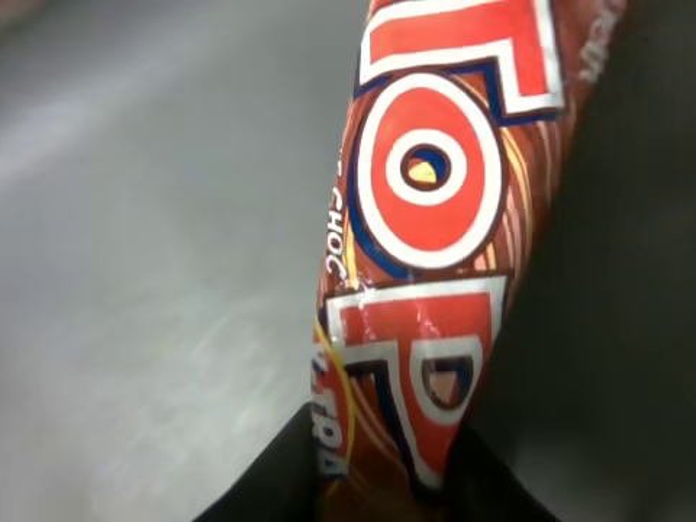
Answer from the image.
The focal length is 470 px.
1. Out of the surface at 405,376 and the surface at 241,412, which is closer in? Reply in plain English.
The surface at 405,376, by the look of it.
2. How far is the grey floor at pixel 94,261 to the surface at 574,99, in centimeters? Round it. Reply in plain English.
It comes to 11 cm.
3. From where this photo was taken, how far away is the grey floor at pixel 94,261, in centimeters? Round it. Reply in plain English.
That's 12 cm.
